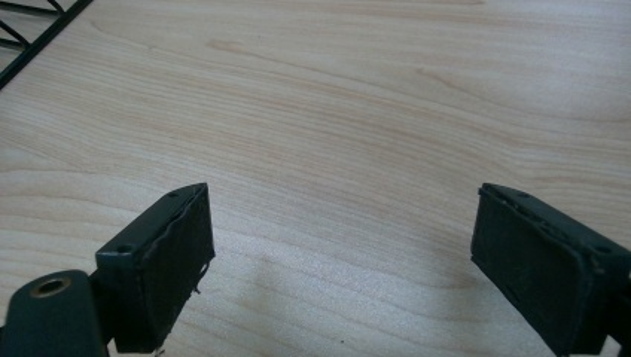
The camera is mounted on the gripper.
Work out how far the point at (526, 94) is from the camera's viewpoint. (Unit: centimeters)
Around 14.2 centimeters
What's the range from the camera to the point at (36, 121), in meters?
Around 0.171 meters
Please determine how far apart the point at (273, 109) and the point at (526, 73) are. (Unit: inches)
Around 4.7 inches
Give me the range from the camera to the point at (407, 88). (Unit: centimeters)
Around 15.2 centimeters
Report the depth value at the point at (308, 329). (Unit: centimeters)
Around 10.7 centimeters
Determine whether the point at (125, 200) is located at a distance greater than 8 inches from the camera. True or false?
False
